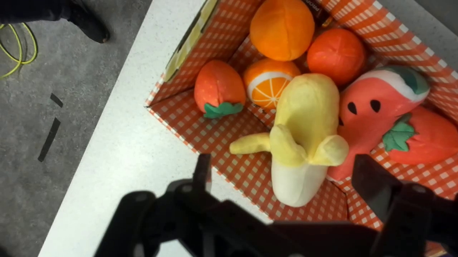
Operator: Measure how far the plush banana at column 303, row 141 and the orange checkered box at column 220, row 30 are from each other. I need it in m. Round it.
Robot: Approximately 0.12 metres.
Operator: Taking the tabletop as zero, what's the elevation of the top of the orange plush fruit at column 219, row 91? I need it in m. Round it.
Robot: Approximately 0.08 metres.
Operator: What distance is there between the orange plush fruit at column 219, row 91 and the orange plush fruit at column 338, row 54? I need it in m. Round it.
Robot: Approximately 0.10 metres.
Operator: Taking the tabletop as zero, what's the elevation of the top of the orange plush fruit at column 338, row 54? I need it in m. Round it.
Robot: Approximately 0.06 metres.
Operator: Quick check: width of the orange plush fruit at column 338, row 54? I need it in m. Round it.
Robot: Approximately 0.05 metres.
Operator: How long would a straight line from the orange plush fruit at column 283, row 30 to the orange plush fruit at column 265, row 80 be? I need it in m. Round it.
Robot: Approximately 0.05 metres.
